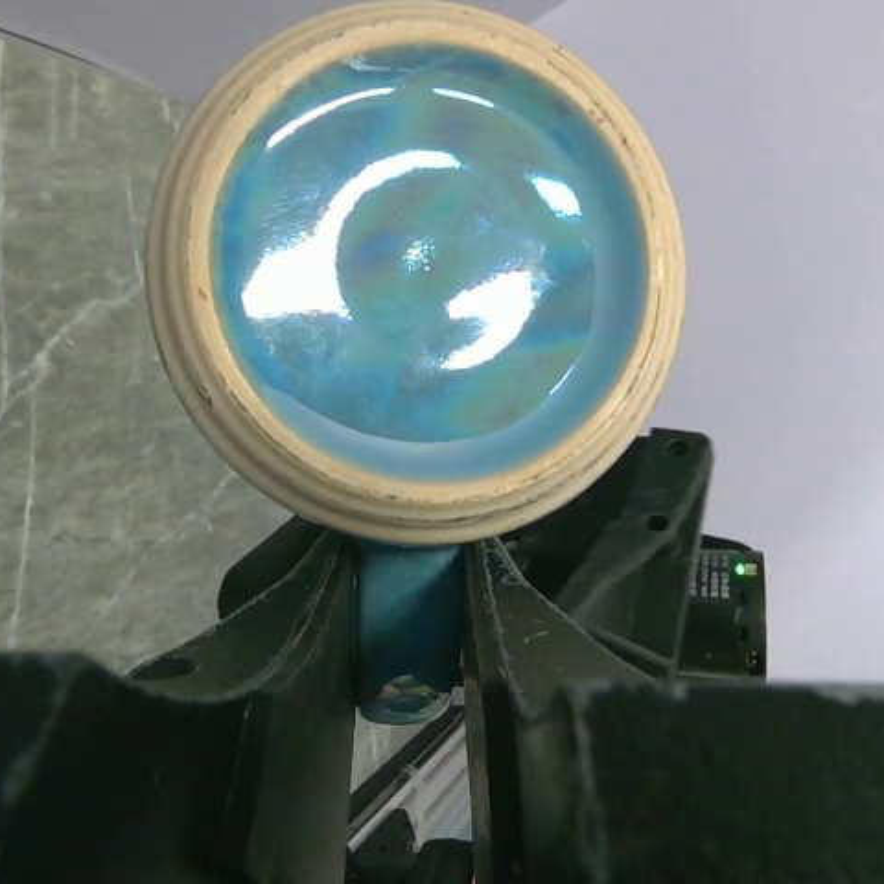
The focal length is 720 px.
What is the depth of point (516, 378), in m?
0.106
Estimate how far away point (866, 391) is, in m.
0.664
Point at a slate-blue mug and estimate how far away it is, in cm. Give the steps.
Location: (415, 244)
Opposite edges: (278, 36), (553, 509)
Apparent size = √((553 − 278)² + (509 − 36)²) = 547 px
Actual size ≈ 7.8 cm
Depth = focal length × actual size / apparent size = 720 × 7.8 / 547 = 10.3 cm
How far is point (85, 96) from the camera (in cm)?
63.2
